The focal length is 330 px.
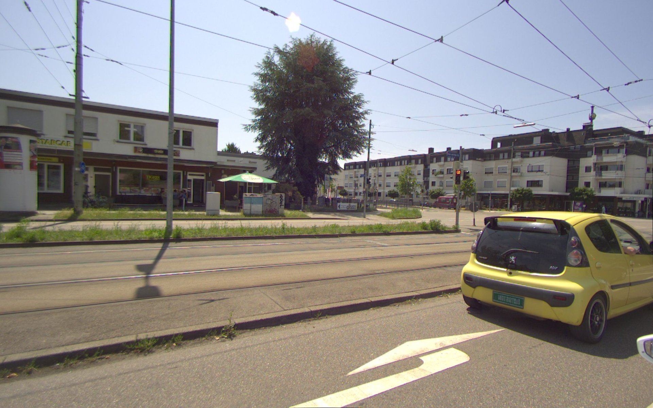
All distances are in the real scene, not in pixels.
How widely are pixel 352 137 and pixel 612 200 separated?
52.7 metres

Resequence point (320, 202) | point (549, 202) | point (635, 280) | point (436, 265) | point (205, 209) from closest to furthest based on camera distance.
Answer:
1. point (635, 280)
2. point (436, 265)
3. point (205, 209)
4. point (320, 202)
5. point (549, 202)

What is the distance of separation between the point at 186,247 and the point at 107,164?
72.1 ft

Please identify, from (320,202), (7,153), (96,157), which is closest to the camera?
(7,153)

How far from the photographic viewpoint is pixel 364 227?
13.5 meters

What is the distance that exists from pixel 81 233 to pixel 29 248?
1.27 meters

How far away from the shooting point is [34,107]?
21318 mm

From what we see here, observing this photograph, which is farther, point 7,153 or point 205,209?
point 205,209

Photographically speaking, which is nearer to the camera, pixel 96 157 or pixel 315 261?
pixel 315 261

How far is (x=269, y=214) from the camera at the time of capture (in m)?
22.5

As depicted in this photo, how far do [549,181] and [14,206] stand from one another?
7328 centimetres

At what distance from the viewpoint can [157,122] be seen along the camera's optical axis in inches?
975

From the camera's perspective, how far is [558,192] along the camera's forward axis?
64.6m

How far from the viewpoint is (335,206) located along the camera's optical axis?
3011 centimetres

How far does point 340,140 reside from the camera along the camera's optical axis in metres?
36.2

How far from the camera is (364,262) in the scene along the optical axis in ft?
25.1

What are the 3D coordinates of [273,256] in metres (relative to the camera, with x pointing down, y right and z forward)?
(1.13, -1.29, 7.78)

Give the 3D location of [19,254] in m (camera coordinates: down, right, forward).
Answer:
(0.98, -6.59, 7.12)

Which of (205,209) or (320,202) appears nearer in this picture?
(205,209)

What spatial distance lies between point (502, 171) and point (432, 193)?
48.6ft

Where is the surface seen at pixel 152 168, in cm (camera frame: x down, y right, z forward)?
(-292, -1398, 2655)

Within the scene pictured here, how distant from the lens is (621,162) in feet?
189

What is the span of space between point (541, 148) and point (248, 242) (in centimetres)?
6898
